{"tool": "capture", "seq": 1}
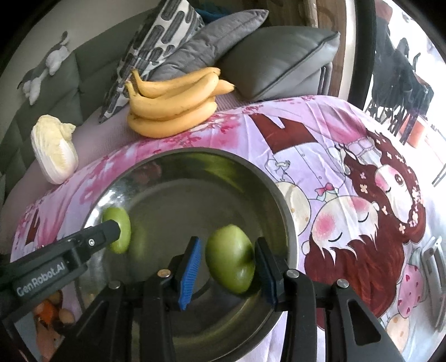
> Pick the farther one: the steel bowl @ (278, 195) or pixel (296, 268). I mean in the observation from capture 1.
The steel bowl @ (278, 195).
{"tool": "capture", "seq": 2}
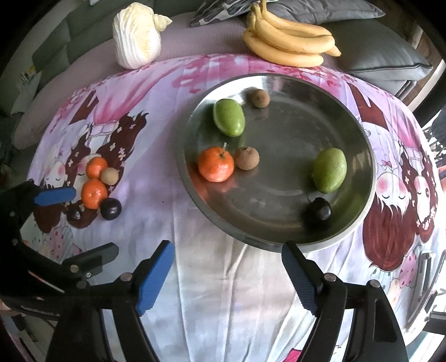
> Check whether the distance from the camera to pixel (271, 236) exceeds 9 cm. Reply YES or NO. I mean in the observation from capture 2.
YES.
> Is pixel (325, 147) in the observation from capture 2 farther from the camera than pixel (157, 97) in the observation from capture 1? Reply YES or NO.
NO.
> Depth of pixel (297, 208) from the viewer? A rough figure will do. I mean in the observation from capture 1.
Approximately 17 cm.
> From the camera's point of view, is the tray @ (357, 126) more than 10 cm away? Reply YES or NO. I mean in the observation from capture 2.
YES.
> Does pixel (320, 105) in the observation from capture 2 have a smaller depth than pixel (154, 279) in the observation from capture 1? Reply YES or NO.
NO.
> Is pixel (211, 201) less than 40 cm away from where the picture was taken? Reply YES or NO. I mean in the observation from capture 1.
YES.
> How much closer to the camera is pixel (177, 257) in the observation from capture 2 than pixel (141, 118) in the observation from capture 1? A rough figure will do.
9 cm.
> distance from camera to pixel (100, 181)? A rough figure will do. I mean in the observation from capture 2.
Approximately 20 cm.
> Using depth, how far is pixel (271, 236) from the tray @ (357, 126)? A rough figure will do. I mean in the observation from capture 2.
Approximately 19 cm.
